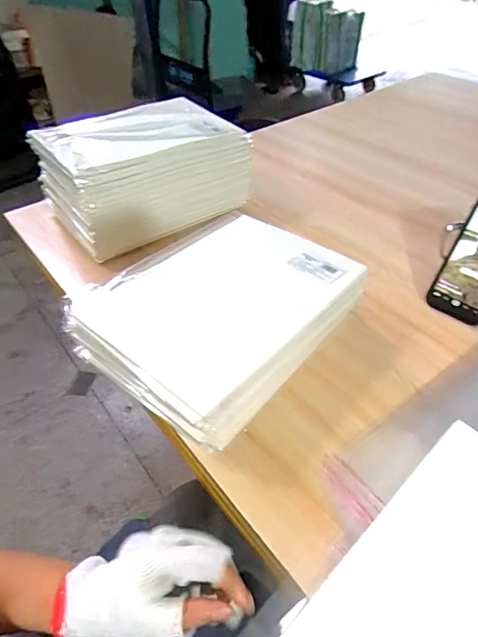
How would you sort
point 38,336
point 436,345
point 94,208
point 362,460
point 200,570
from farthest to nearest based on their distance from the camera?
point 38,336
point 94,208
point 436,345
point 362,460
point 200,570

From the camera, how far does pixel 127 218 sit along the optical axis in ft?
2.076

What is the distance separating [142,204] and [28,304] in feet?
4.636

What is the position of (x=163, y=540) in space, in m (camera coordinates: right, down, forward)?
(-0.059, 0.176, 0.348)

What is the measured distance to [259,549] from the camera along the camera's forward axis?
372 millimetres

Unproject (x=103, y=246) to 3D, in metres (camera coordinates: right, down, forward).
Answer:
(-0.188, -0.101, 0.637)

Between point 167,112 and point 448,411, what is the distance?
0.595 meters

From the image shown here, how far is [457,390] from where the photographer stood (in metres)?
0.453

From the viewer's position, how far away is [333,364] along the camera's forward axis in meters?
0.503

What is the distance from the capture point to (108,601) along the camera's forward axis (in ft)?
1.065

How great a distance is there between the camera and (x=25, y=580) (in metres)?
0.349

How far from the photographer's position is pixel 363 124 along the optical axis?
38.16 inches

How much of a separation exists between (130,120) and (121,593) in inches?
24.93

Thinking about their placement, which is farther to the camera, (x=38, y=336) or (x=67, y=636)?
(x=38, y=336)

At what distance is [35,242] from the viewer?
0.757 m

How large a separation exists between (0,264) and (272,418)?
191.2 centimetres

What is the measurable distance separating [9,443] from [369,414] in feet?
4.340

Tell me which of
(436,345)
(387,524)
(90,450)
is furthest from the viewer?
(90,450)

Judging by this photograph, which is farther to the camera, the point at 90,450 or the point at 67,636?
the point at 90,450

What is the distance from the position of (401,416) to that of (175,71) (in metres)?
2.363

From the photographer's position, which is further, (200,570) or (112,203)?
(112,203)

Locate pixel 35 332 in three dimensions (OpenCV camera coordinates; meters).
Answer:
(-0.770, 0.058, 1.731)

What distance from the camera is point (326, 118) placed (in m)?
0.999
